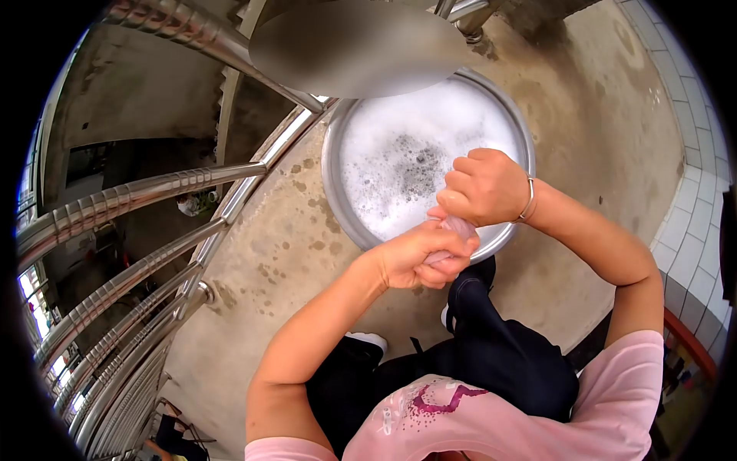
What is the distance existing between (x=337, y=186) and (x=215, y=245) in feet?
0.837

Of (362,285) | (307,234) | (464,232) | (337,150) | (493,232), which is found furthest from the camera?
(307,234)

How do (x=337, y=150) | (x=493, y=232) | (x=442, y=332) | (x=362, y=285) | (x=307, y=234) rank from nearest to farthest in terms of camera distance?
(x=362, y=285) < (x=337, y=150) < (x=493, y=232) < (x=307, y=234) < (x=442, y=332)

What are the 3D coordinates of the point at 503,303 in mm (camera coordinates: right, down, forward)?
(354, 166, 592)

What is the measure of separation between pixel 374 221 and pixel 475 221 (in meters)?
0.235

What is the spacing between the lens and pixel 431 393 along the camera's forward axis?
0.198m

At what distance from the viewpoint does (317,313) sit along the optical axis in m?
0.253

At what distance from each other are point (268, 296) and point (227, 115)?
1.879m

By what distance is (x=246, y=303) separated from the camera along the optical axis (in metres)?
0.602

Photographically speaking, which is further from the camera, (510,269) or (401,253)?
(510,269)

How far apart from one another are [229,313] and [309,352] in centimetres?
55.0

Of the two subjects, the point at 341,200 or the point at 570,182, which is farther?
the point at 570,182

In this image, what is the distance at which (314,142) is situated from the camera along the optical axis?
45.0cm

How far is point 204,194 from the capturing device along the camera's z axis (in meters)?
2.368

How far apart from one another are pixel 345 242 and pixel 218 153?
2371mm

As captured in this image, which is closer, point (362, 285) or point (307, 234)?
point (362, 285)

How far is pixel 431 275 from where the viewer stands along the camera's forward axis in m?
0.250

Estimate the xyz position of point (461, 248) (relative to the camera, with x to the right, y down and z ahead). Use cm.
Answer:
(8.3, 0.4, 22.7)

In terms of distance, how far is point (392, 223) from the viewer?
435mm

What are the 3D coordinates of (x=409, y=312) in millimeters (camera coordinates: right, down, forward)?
(81, 175, 596)

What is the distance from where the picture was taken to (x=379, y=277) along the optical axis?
10.51 inches

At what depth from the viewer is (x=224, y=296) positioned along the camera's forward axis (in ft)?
1.947

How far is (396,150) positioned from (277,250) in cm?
36.2
